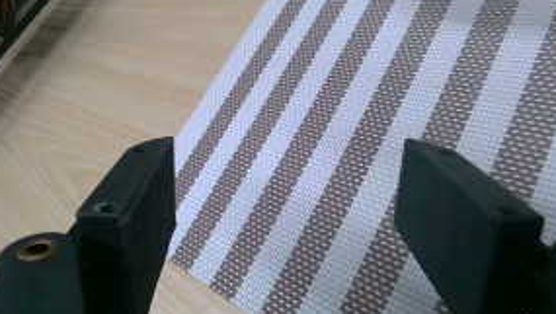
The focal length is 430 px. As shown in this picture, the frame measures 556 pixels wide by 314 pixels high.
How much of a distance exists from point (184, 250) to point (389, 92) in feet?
0.317

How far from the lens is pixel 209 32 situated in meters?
0.229

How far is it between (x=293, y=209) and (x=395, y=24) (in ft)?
0.278

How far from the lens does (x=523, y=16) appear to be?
14.6 centimetres

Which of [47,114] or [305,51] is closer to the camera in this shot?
[305,51]

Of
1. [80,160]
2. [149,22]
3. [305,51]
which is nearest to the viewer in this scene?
[305,51]

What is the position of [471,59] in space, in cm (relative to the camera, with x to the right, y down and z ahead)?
(6.5, -3.3, 14.8)

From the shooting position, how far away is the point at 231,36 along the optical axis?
0.716 ft

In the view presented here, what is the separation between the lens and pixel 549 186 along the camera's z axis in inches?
4.69

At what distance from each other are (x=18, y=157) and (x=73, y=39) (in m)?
0.106

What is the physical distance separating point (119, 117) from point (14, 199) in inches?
3.22

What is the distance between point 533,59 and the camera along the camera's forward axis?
0.138 metres

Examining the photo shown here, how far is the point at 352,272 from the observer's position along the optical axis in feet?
0.430

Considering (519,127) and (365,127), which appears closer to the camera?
(519,127)

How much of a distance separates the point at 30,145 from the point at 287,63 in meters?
0.182

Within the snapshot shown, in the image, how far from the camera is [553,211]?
0.116 meters

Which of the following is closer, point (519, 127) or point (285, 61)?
point (519, 127)

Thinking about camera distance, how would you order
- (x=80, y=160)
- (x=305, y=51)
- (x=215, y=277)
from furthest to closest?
(x=80, y=160), (x=305, y=51), (x=215, y=277)

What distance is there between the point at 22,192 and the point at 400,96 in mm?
215

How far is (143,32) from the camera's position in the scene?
0.265 meters

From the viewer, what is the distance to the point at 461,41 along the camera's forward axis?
15.2 centimetres

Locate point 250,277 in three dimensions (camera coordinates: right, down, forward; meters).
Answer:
(-0.010, 0.041, 0.145)

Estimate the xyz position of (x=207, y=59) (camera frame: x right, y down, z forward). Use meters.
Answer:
(-0.037, -0.051, 0.218)
